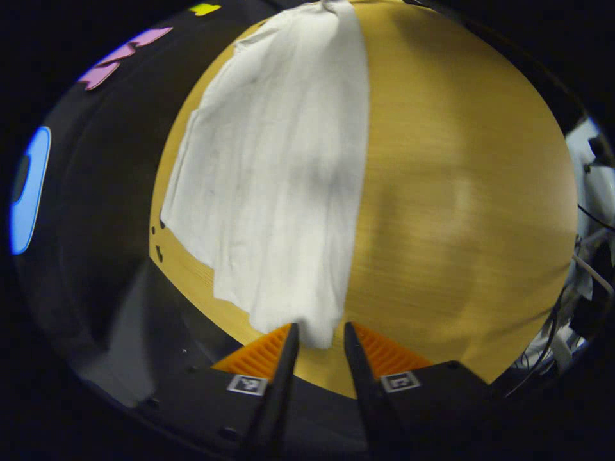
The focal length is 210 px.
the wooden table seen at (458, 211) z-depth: 0.10 m
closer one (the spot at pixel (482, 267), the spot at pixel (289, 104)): the spot at pixel (482, 267)
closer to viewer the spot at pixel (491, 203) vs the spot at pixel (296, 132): the spot at pixel (491, 203)
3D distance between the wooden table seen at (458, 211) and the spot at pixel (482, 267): 0.04 m
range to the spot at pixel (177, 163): 0.31 m
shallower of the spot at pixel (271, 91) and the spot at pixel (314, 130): the spot at pixel (314, 130)
